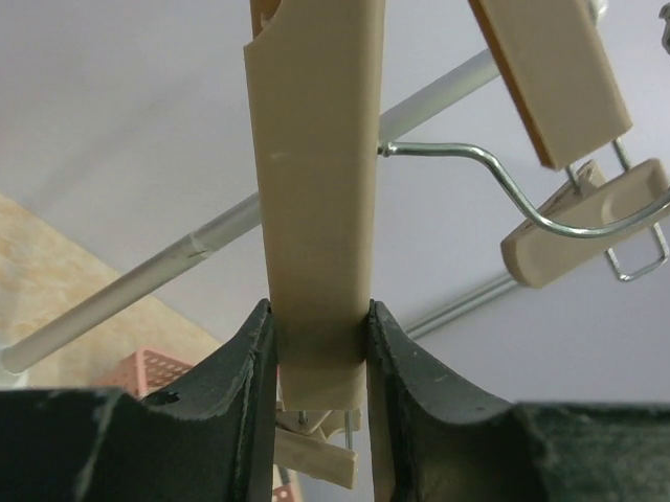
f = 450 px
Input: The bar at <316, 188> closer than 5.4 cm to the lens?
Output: no
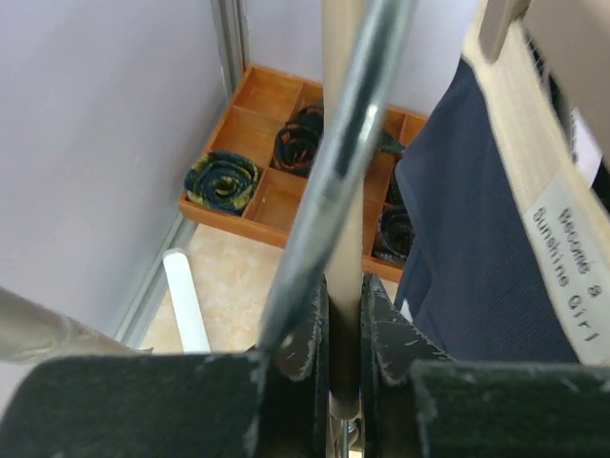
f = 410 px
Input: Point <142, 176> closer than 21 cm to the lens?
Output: no
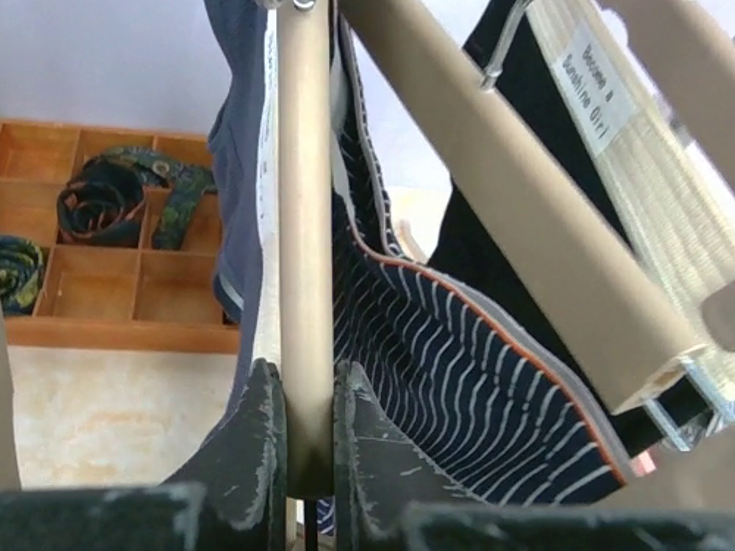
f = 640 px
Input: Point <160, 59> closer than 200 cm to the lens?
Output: yes
